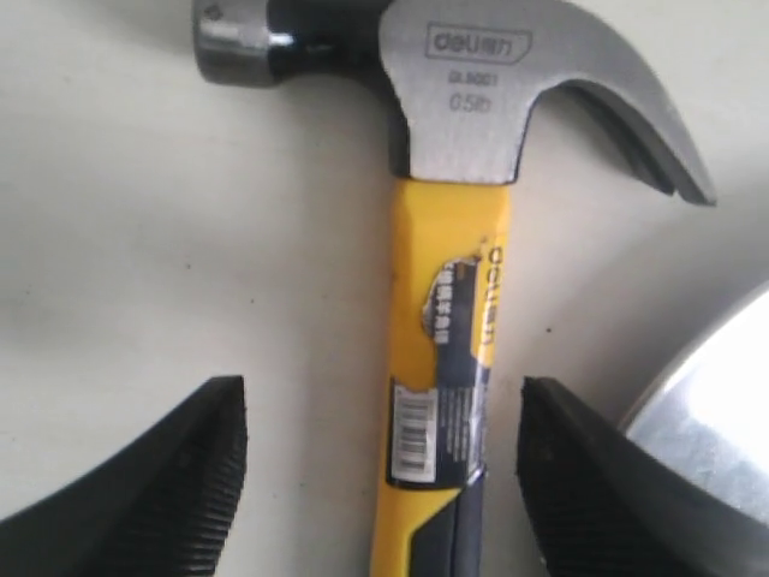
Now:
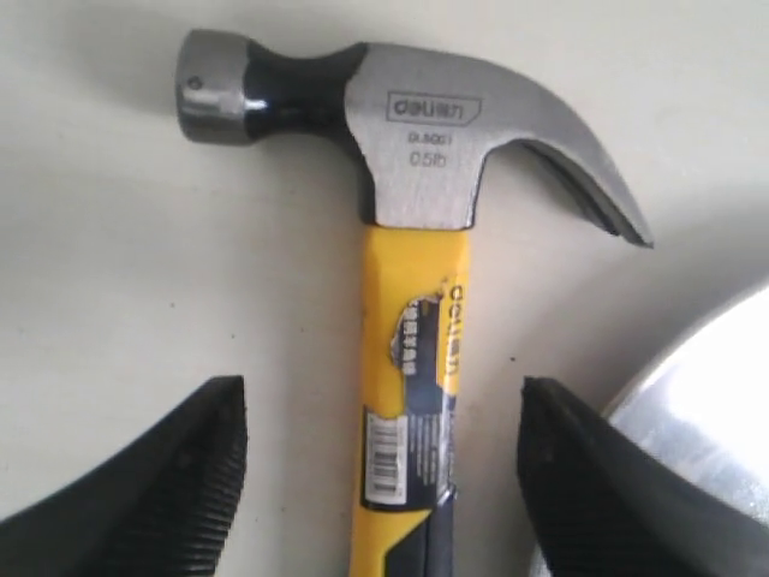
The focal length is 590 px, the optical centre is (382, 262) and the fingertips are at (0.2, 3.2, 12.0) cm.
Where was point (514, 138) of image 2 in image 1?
[567, 79]
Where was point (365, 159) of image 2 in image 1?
[400, 102]
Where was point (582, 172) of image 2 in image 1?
[640, 120]
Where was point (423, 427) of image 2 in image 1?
[455, 400]
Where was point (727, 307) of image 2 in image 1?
out of view
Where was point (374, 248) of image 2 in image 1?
[407, 204]
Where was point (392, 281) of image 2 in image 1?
[426, 241]
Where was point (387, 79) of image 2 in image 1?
[427, 9]
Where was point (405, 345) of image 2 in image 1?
[438, 312]
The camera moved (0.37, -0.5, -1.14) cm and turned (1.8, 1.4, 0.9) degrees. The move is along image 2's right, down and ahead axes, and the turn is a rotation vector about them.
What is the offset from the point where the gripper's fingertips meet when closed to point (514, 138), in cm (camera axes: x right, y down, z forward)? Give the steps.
In image 1: (567, 79)
Lens distortion: small
Corrected for the turn = (567, 79) rotated by (-1.8, -1.4, -0.9) degrees = (547, 98)
Disparity in y = 98 - 138 = -40 px
Pixels from centre = 98 - 262 = -164 px
Depth = (focal length × move down - pixels from centre × move ahead) / disparity = (590 × (-0.5) - (-164) × (-1.14)) / (-40) = (-295 - 186.96) / (-40) = -481.96 / (-40) = 12.0 cm
Right of the camera = (x - centre x) × depth / focal length = (514 - 382) × 12.0 / 590 = 2.7 cm
Down from the camera = (y - centre y) × depth / focal length = (138 - 262) × 12.0 / 590 = -2.5 cm
From the fingertips = (right, down, depth) - fingertips = (2.7, -2.5, 12.0) - (0.2, 3.2, 12.0) = (2.5, -5.7, 0.0) cm
Between the fingers? no
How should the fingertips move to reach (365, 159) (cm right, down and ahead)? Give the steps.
In image 1: (400, 102)
Lens distortion: small
Corrected for the turn = (400, 102) rotated by (-1.8, -1.4, -0.9) degrees = (383, 122)
Disparity in y = 122 - 159 = -37 px
Pixels from centre = 122 - 262 = -140 px
Depth = (focal length × move down - pixels from centre × move ahead) / disparity = (590 × (-0.5) - (-140) × (-1.14)) / (-37) = (-295 - 159.6) / (-37) = -454.6 / (-37) = 12.3 cm
Right of the camera = (x - centre x) × depth / focal length = (365 - 382) × 12.3 / 590 = -0.4 cm
Down from the camera = (y - centre y) × depth / focal length = (159 - 262) × 12.3 / 590 = -2.1 cm
From the fingertips = (right, down, depth) - fingertips = (-0.4, -2.1, 12.3) - (0.2, 3.2, 12.0) = (-0.6, -5.3, 0.3) cm
Between the fingers? no
